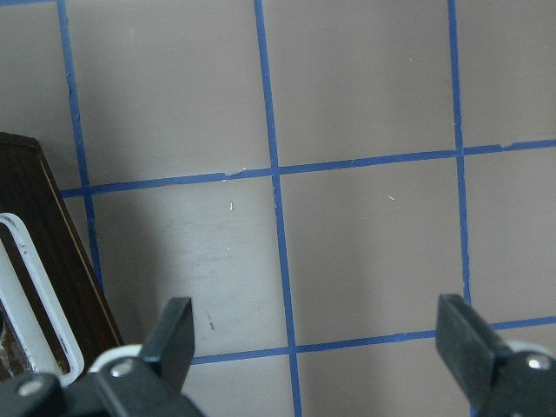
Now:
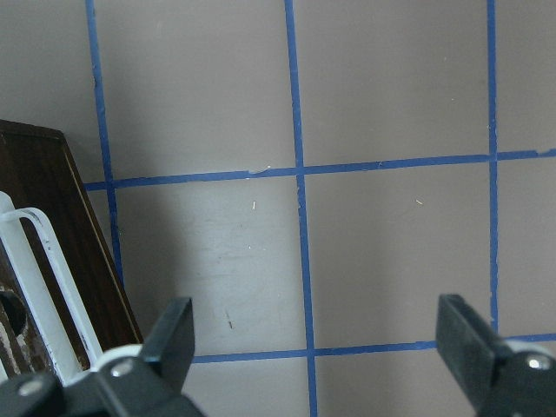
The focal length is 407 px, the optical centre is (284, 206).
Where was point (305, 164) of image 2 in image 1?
[280, 164]
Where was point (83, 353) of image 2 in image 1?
[63, 357]
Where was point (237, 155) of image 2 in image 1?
[213, 157]
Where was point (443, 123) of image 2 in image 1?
[411, 121]
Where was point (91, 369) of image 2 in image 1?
[71, 372]
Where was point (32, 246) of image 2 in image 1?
[8, 252]
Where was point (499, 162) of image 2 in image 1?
[465, 156]
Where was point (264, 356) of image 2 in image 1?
[247, 356]
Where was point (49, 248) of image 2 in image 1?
[25, 253]
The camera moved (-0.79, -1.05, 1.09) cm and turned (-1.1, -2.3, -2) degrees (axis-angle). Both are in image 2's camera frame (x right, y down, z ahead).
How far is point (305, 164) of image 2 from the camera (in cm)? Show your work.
Same point in image 1: (280, 164)
Lens distortion: small
With the camera's turn undone = (280, 164) rotated by (1.1, 2.3, 2) degrees = (298, 156)
Parallax in y = 156 − 164 = -8 px, too small to triangulate
Depth ≈ 49.9 cm
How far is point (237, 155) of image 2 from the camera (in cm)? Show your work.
Same point in image 1: (213, 157)
Lens distortion: small
With the camera's turn undone = (213, 157) rotated by (1.1, 2.3, 2) degrees = (231, 147)
Parallax in y = 147 − 155 = -8 px, too small to triangulate
Depth ≈ 49.8 cm
